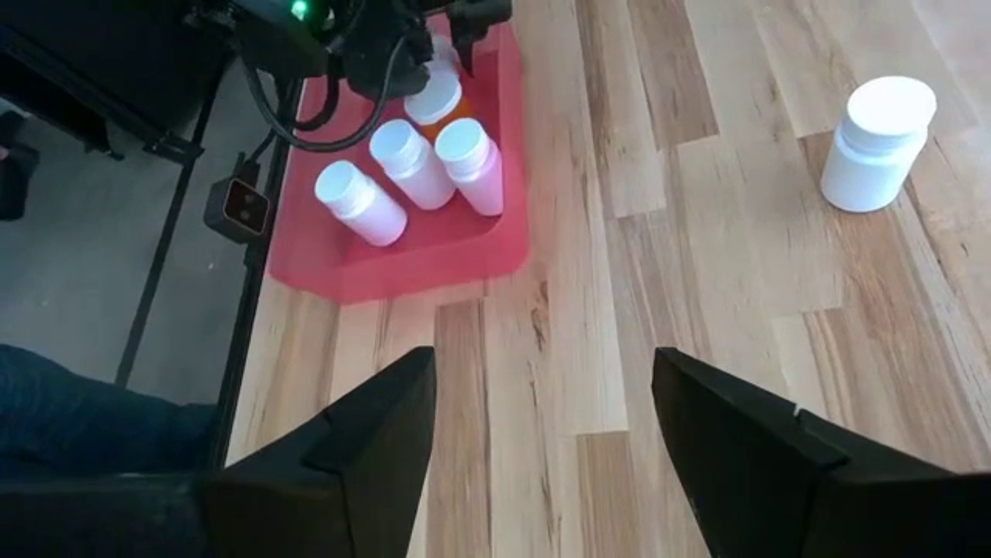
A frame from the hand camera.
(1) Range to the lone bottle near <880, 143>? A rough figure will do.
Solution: About 24 cm.
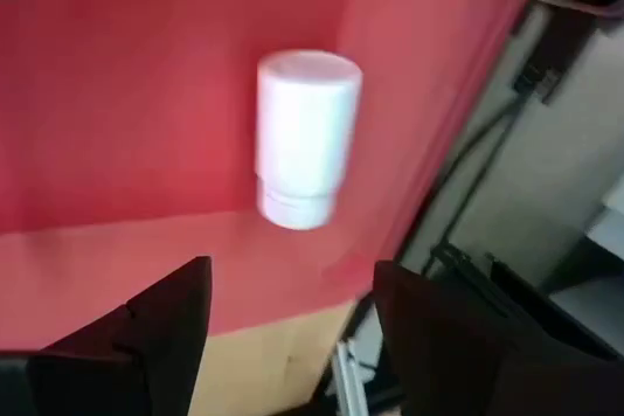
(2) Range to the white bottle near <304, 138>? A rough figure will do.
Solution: About 15 cm.
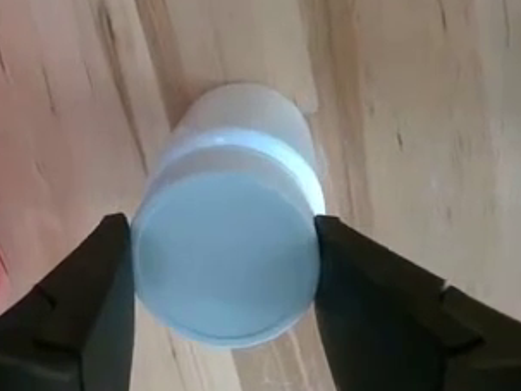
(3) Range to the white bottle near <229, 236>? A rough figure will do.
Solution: About 10 cm.
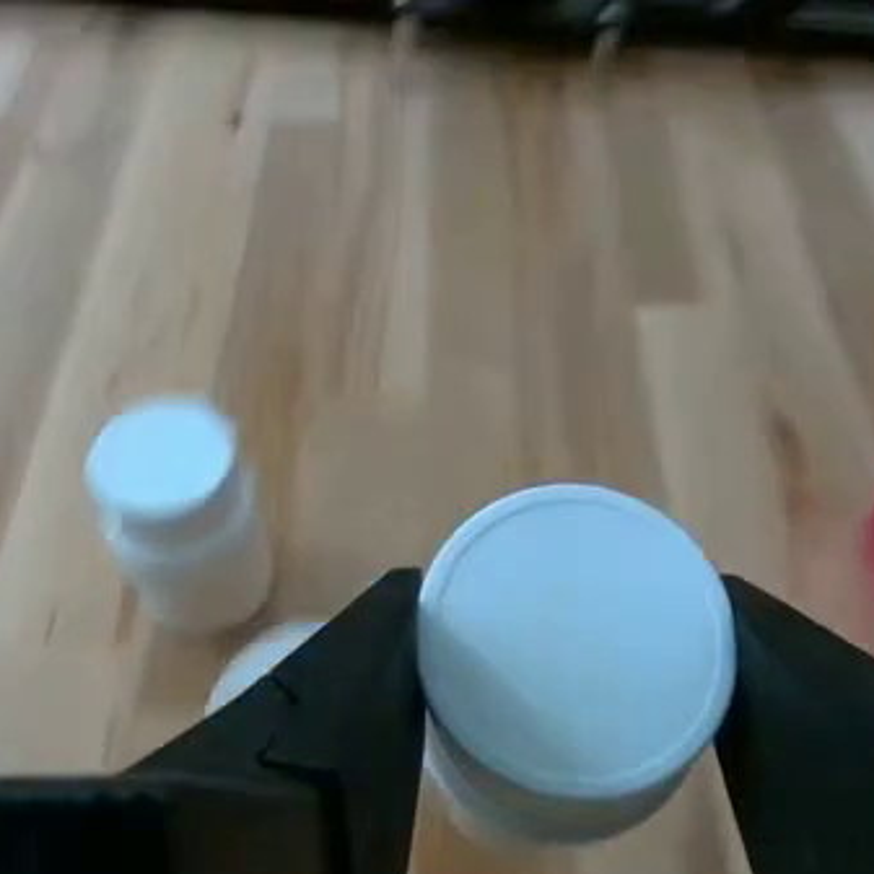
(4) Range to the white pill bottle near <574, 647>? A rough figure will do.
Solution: About 9 cm.
